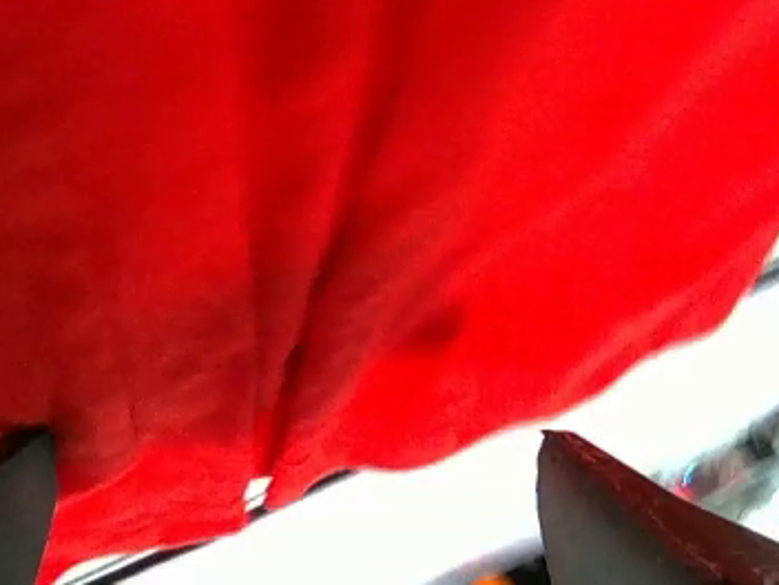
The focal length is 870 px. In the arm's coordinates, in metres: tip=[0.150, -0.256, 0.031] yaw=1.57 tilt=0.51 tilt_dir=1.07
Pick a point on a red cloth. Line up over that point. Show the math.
Red cloth: at (253, 120)
Going straight down, the gripper lands at: (266, 399)
Offset right in the picture ≈ 0.005 m
Offset up in the picture ≈ 0.065 m
Picture right, in the arm's axes = (cos(yaw), sin(yaw)) = (cos(1.57), sin(1.57)) = (0.001, 1.000)
Picture up, in the arm's axes = (-sin(yaw), cos(yaw)) = (-1.000, 0.001)
Move = offset right × picture right + offset up × picture up = 0.005 × (0.001, 1.000) + 0.065 × (-1.000, 0.001) = (-0.065, 0.005) m
New position = tip + move = (0.150, -0.256) + (-0.065, 0.005) = (0.085, -0.251) m
Distance to move = √((-0.065)² + 0.005²) = 0.065 m
Lined up to begin with (within 0.02 m)? 0.065 ≥ 0.02, so no
